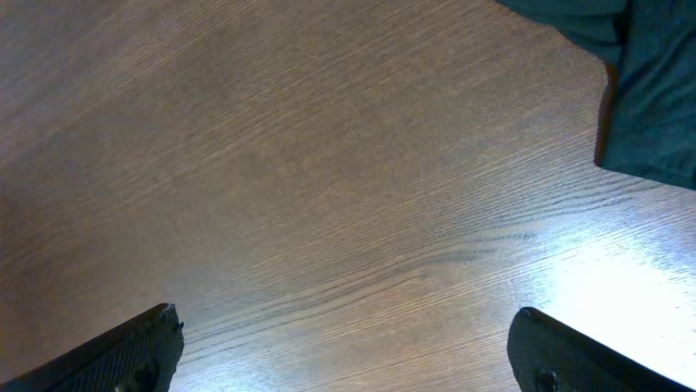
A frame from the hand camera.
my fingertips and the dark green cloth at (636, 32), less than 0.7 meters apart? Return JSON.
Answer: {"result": true}
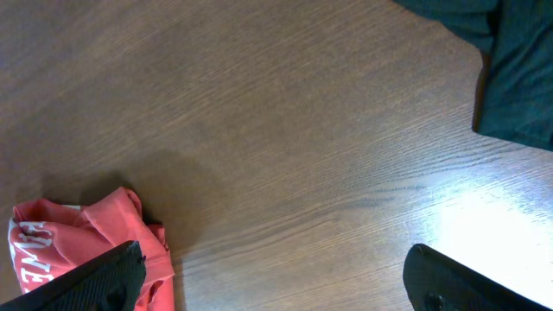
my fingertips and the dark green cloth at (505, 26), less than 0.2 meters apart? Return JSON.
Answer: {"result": false}
